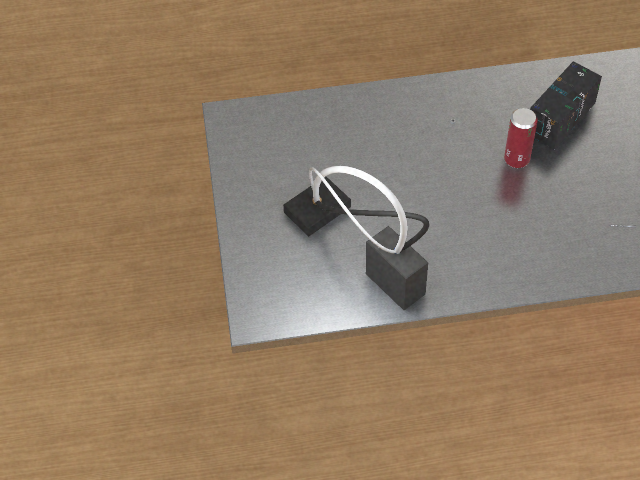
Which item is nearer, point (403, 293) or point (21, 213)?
point (403, 293)

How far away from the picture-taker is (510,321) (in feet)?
9.968

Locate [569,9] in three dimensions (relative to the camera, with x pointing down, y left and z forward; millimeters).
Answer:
(-697, -755, 3651)

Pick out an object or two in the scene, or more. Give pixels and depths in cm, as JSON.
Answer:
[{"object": "can", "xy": [520, 137], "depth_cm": 238.4}]

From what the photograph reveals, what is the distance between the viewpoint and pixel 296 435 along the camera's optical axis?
2.875 metres

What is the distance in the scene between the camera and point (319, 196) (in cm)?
240.2

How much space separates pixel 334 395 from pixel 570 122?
904 millimetres

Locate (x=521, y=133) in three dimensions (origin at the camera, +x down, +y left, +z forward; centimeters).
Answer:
(-20.9, -39.6, 237.3)

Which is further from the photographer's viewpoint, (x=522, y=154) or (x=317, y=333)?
(x=522, y=154)

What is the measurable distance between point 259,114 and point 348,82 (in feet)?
3.218

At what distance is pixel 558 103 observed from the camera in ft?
8.042

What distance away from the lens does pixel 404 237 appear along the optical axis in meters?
2.154

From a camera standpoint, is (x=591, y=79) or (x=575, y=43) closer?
(x=591, y=79)

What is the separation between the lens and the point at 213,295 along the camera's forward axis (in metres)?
3.104

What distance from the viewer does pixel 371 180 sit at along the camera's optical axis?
6.751 feet

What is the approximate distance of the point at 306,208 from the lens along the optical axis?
238.6cm

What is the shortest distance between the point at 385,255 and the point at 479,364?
0.848 meters

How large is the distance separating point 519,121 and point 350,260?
429 mm
